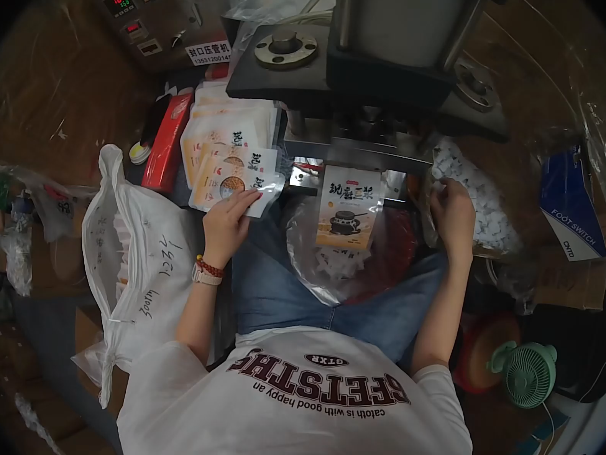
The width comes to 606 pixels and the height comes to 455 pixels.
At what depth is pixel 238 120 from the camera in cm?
41.0

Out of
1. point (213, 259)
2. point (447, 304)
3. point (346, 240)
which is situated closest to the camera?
point (447, 304)

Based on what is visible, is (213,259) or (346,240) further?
(346,240)

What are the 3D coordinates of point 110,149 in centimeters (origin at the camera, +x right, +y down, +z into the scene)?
(-35.6, -14.7, 31.1)

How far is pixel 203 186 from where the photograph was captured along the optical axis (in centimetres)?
42.0

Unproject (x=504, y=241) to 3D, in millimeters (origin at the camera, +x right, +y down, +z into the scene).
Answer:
(379, 23, 323)

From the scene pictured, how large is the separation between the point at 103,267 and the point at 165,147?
352 mm

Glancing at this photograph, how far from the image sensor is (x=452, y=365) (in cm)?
59.3

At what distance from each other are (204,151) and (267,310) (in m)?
0.354

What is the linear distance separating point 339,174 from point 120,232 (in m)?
0.451

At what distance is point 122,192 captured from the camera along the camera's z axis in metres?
0.330

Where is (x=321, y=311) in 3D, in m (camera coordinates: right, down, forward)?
(0.043, 0.195, 0.526)

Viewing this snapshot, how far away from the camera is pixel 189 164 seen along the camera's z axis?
1.368 ft

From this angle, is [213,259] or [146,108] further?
[146,108]

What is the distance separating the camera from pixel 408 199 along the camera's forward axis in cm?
41.1

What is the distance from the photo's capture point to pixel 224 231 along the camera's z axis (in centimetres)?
36.2

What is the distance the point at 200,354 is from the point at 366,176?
430mm

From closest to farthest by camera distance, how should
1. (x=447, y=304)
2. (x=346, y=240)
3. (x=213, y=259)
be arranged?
(x=447, y=304) < (x=213, y=259) < (x=346, y=240)

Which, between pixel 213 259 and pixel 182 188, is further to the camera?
pixel 182 188

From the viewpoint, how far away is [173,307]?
1.300ft

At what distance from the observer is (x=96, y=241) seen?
0.392m

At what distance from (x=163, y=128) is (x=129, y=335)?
17.28 inches

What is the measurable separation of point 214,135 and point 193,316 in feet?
1.106
